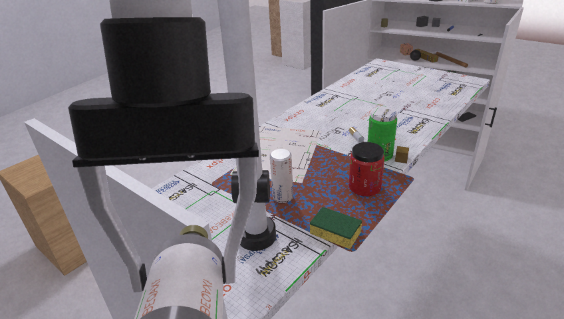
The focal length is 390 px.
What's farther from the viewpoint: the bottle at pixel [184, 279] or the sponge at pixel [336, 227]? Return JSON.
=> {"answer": "sponge"}
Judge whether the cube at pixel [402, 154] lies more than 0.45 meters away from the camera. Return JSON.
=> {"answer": true}
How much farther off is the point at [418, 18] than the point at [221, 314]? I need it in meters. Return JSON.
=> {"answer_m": 2.161}
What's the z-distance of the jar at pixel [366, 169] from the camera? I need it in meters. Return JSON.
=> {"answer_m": 0.953}
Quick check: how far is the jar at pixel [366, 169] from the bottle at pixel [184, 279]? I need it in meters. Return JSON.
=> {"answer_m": 0.720}
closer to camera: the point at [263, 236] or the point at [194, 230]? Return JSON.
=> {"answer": "point at [194, 230]"}
